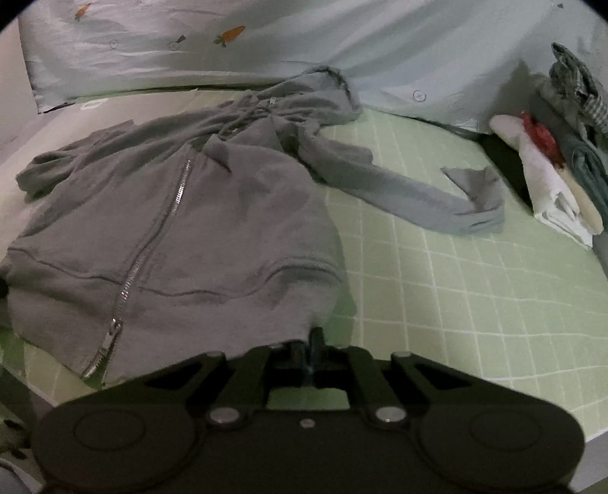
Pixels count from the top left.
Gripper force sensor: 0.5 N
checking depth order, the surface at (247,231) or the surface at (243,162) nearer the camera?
surface at (247,231)

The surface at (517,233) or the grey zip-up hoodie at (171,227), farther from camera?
surface at (517,233)

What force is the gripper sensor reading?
0.5 N

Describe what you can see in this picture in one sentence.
A grey zip-up garment lies spread out on a green surface with a white grid pattern, with a stack of clothes to the right and a black gripper in the foreground.

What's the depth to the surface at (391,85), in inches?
20.5

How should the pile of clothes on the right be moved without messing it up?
Support it from underneath and keep it level.

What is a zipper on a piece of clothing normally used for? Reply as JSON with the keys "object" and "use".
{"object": "zipper", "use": "opening and closing the garment"}

